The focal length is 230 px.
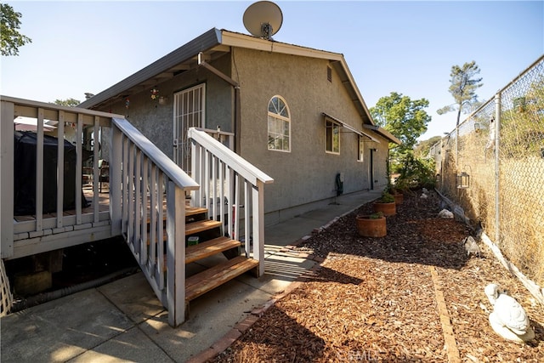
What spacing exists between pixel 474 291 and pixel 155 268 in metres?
3.43

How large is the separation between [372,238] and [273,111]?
3609 millimetres

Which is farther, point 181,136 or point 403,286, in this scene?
point 181,136

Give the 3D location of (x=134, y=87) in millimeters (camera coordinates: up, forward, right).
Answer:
(2456, 6070, -3574)

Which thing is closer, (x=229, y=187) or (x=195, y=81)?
(x=229, y=187)

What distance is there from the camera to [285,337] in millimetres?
1907

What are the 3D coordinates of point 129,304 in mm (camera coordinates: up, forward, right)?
(-1226, 2318, -1416)

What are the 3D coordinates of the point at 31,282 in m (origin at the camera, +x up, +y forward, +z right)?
(-1.03, 2.38, -2.46)

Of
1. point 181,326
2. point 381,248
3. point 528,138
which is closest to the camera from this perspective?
point 181,326

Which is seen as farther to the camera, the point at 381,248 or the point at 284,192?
the point at 284,192

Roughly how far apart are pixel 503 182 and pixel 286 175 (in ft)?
13.1

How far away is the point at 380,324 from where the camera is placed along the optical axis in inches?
82.0

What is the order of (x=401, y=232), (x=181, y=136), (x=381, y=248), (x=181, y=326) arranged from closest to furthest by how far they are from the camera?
(x=181, y=326) → (x=381, y=248) → (x=401, y=232) → (x=181, y=136)

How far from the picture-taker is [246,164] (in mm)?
3061

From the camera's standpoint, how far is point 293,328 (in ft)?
6.63

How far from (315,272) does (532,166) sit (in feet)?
8.92

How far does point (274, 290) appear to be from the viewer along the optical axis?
8.82ft

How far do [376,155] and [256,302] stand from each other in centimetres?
1462

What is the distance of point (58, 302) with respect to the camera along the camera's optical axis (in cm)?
231

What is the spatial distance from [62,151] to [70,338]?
1.72 meters

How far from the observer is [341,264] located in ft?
11.2

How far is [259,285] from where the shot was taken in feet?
9.21

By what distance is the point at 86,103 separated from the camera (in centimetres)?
823
